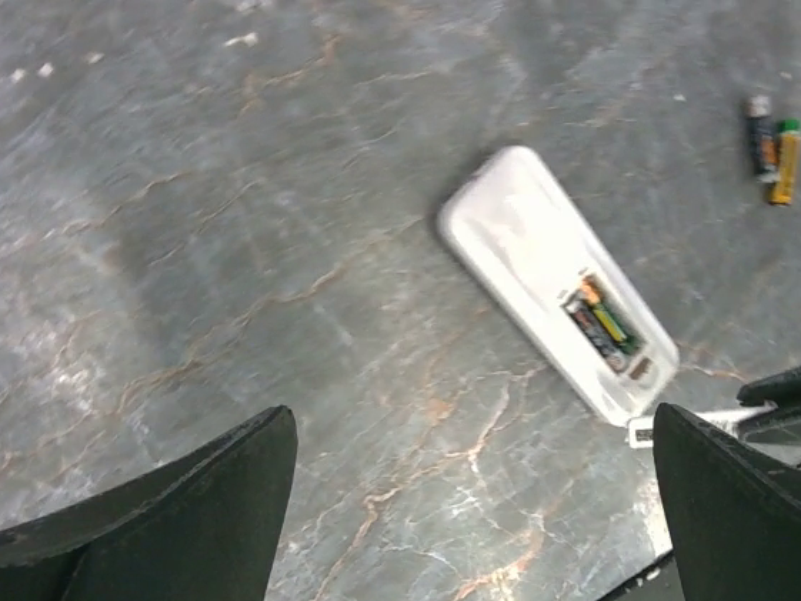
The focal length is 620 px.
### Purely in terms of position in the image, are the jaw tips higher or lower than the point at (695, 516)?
higher

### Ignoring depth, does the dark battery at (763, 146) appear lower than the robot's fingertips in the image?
no

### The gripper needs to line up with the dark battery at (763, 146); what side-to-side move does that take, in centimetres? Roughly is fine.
right: 14

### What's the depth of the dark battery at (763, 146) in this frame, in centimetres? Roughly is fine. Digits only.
30

